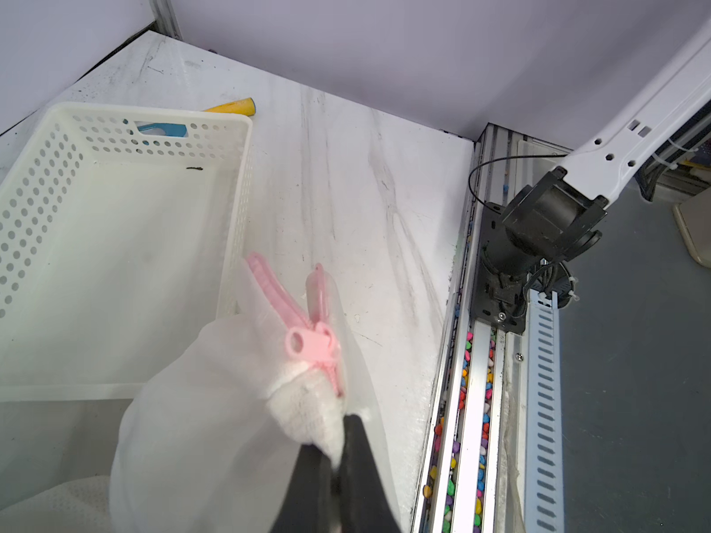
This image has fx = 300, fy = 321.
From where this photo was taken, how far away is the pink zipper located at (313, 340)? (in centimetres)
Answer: 8.8 cm.
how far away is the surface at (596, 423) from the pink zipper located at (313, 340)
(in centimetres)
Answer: 44.3 cm.
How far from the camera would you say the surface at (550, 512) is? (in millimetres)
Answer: 325 mm.
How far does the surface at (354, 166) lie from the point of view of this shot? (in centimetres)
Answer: 51.3 cm.
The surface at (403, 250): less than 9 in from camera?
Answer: No.
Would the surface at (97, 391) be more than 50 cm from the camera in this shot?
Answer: No.
